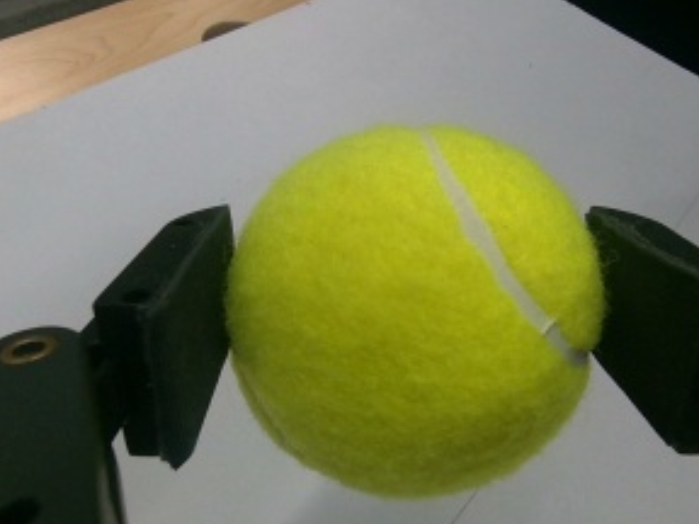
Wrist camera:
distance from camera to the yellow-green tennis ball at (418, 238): 8.1cm.
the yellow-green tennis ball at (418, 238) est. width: 6.7cm.
